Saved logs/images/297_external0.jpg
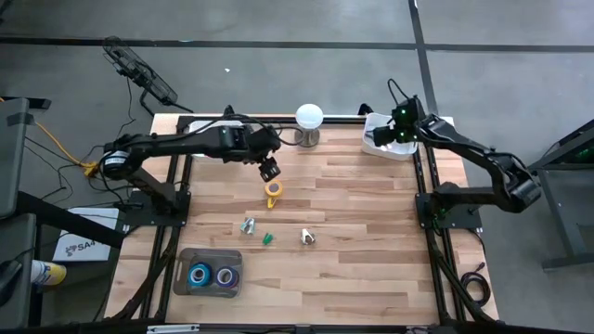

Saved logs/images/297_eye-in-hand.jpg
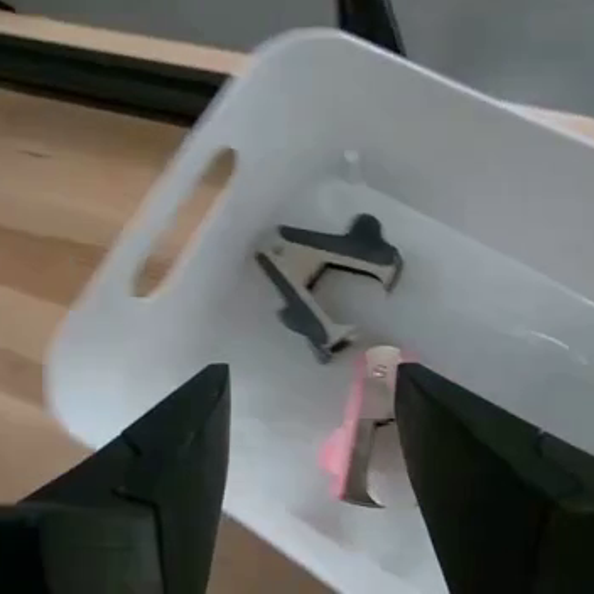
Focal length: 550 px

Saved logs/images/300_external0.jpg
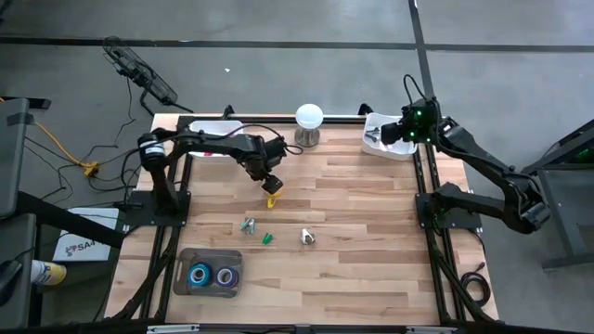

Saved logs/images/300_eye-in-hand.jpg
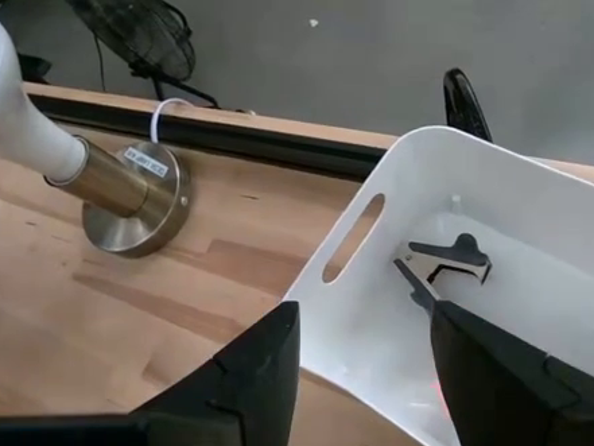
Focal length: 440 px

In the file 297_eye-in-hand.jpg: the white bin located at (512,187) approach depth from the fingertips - 7.5 cm
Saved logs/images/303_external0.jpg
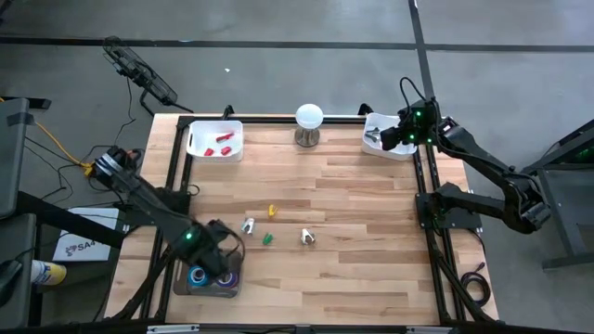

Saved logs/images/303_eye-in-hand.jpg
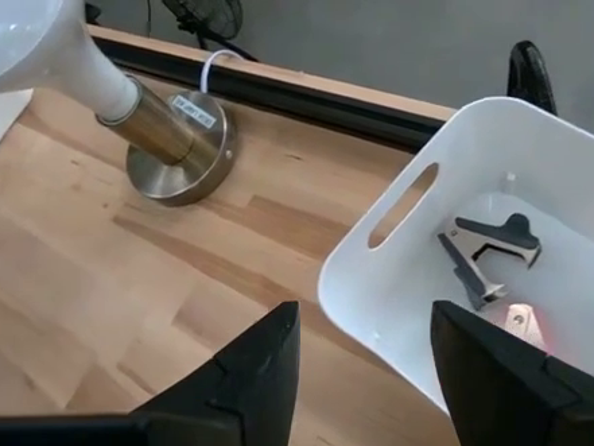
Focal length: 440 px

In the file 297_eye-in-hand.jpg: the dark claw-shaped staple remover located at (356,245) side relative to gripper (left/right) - right
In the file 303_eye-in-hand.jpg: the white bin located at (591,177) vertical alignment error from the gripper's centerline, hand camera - up by 1.2 cm
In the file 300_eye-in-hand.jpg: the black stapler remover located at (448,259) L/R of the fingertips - right
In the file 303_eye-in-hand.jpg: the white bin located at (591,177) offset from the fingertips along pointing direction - 10.9 cm
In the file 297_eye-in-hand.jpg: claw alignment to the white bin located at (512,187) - right by 6.6 cm, up by 2.5 cm
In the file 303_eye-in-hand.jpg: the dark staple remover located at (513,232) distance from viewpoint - 23.5 cm
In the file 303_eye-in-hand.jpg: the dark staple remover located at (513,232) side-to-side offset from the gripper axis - right by 8.9 cm
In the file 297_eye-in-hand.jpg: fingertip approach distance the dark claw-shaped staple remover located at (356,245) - 9.5 cm
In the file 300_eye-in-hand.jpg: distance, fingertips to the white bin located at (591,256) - 17.4 cm
